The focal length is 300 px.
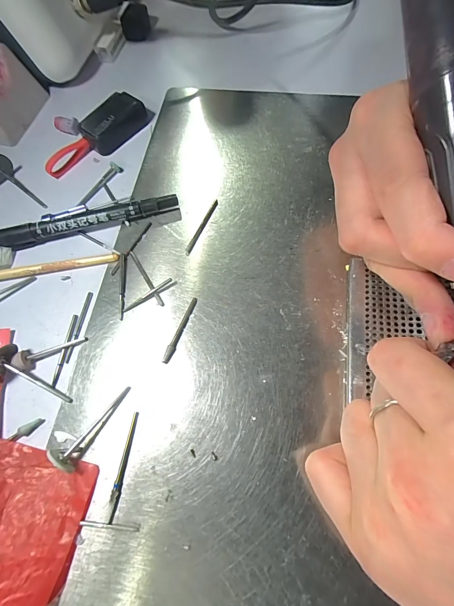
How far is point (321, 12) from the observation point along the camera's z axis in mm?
276

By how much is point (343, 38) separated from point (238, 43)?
94 millimetres

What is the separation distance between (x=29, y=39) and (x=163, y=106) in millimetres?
103

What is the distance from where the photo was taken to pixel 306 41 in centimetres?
26.9

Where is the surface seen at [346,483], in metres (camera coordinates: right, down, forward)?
(0.048, 0.073, 0.122)

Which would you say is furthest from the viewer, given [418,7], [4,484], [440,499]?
[4,484]

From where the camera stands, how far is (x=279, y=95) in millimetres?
242

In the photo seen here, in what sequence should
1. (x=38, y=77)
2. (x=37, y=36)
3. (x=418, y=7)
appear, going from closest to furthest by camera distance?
(x=418, y=7) < (x=37, y=36) < (x=38, y=77)

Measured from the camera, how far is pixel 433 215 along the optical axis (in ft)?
0.347

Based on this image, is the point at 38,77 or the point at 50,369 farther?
the point at 38,77

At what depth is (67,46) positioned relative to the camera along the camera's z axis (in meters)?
0.236

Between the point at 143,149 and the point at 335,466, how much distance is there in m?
0.238

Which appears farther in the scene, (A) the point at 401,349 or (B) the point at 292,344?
(B) the point at 292,344

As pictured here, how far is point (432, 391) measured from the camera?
9.8 centimetres

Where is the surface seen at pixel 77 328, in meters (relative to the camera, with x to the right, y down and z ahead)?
(-0.089, 0.015, 0.178)

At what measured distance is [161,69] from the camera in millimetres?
268

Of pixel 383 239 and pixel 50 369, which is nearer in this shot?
pixel 383 239

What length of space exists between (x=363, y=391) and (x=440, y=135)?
11.2 centimetres

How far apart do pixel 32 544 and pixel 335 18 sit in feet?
1.434

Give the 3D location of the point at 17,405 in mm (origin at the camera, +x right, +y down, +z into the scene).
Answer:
(-115, 56, 165)

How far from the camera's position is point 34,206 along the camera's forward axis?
213mm

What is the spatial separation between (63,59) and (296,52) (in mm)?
194

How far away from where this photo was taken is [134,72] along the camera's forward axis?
26.7cm
